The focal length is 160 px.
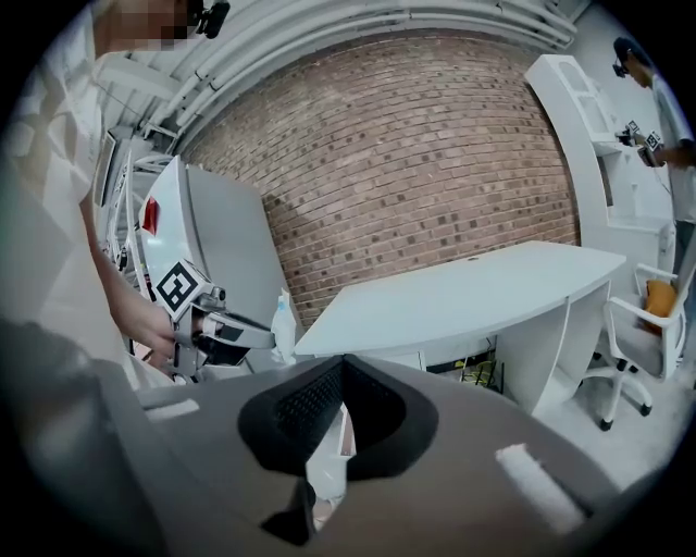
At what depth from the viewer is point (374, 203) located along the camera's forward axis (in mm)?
843

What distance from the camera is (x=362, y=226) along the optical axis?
88.6cm

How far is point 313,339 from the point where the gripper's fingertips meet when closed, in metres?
0.398

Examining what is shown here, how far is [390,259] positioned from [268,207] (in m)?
0.847

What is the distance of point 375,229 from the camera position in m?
0.874

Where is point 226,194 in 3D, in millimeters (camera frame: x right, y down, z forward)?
(-571, -389, 639)

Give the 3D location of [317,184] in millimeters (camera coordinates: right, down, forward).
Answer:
(-171, -532, 883)

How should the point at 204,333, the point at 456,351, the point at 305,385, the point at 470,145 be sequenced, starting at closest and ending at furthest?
the point at 305,385 → the point at 204,333 → the point at 470,145 → the point at 456,351

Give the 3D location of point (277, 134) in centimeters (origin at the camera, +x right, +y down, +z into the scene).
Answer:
(-45.4, -93.7, 84.7)

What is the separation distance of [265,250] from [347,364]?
0.916 metres

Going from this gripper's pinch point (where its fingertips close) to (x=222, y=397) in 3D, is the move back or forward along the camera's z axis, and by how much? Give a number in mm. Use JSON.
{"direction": "back", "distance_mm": 57}

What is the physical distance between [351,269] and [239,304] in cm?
60.7

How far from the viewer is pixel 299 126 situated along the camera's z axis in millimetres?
812

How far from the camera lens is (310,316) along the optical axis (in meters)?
1.097

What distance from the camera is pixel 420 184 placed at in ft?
2.518

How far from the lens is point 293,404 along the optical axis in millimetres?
61

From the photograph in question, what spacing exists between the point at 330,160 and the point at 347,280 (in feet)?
2.337

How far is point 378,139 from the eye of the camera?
75.2 centimetres

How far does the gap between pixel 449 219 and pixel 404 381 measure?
0.948m

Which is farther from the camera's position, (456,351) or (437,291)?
(456,351)

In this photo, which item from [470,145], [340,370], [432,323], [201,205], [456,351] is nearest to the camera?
[340,370]

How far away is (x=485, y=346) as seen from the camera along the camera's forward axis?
2.631 feet

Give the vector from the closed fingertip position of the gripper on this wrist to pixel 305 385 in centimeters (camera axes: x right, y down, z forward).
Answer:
(-1.2, -0.1, -3.8)

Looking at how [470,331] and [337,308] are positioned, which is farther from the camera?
[337,308]

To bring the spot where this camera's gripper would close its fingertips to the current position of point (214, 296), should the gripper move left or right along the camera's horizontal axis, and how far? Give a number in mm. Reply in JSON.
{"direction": "left", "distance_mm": 199}

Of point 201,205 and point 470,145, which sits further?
point 470,145

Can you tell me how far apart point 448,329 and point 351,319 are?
0.997 feet
